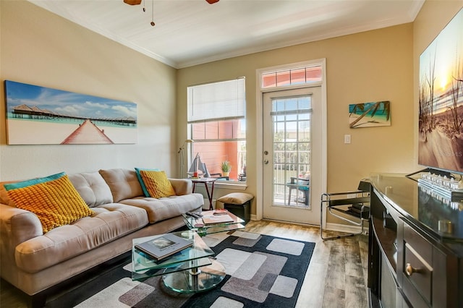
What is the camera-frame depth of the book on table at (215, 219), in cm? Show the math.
Opposite edges: (202, 221), (231, 218)
Physical span parallel to the image plane ≈ 28.3 cm
Span in the image = √((231 − 202)² + (221 − 218)²) = 29 px
Focal length ≈ 240 px
Distance from the camera = focal length × physical span / span in the image = 240 × 28.3 / 29 = 234.2 cm
